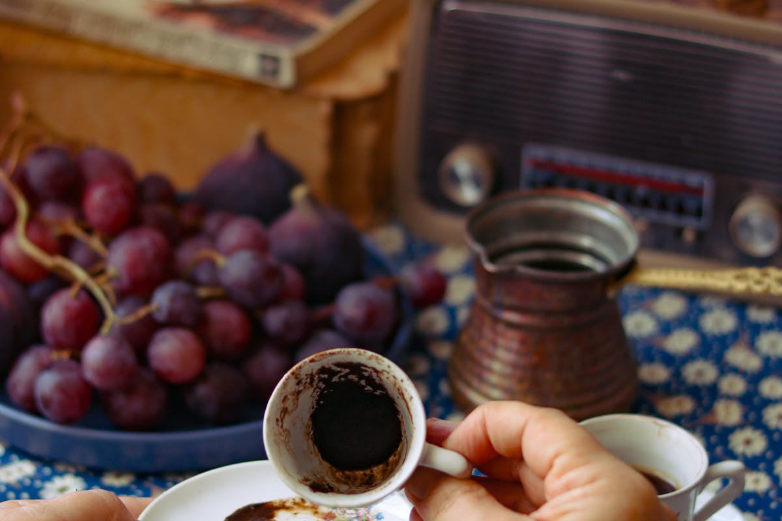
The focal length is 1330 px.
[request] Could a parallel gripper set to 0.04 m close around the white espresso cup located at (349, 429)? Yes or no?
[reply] No
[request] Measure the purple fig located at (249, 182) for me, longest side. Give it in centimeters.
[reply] Roughly 5.4 cm
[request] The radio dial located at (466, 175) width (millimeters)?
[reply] Roughly 34 mm
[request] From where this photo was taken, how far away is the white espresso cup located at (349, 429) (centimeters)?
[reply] Roughly 47.7 cm
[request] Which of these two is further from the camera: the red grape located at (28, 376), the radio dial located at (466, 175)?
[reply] The radio dial
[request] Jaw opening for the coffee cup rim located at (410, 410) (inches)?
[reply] Roughly 2.2 in
